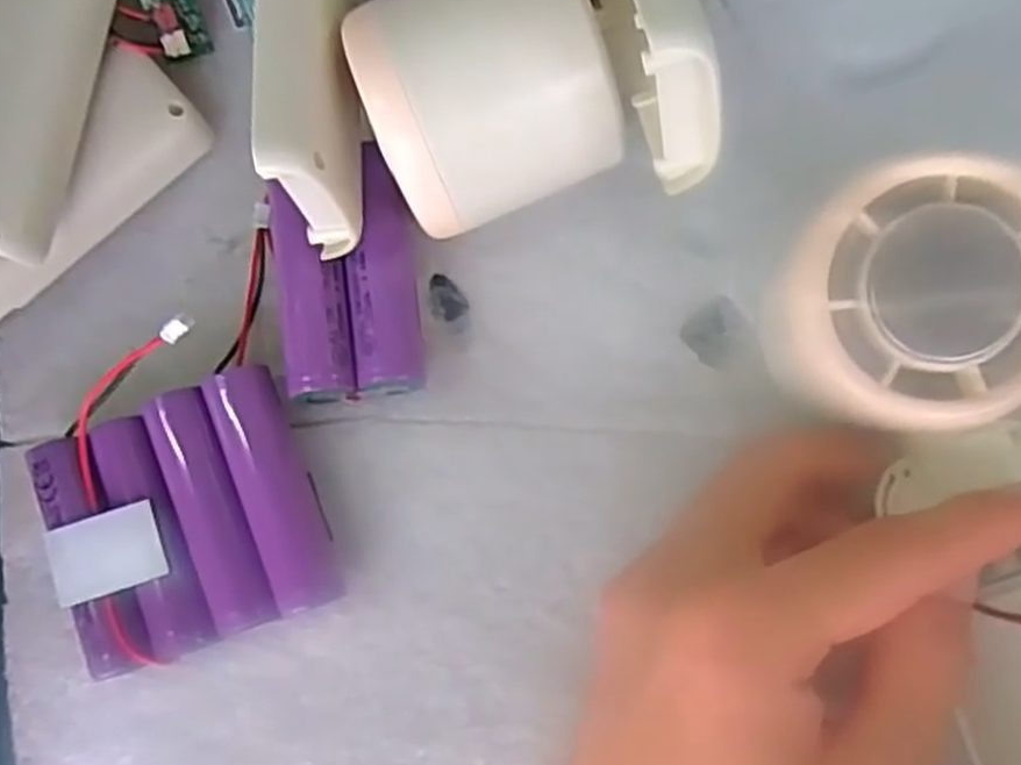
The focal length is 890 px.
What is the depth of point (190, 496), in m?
0.228
